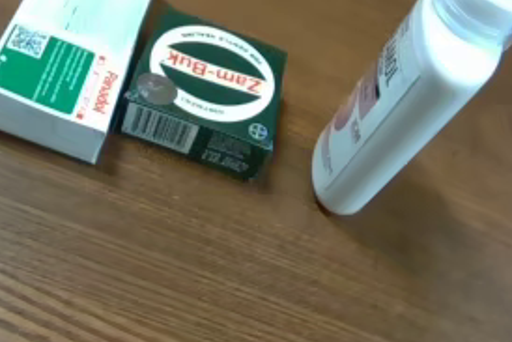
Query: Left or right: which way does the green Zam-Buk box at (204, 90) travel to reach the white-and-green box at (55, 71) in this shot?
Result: left
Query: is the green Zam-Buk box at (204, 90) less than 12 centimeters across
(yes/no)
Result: yes
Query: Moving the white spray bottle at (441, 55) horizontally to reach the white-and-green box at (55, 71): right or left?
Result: left
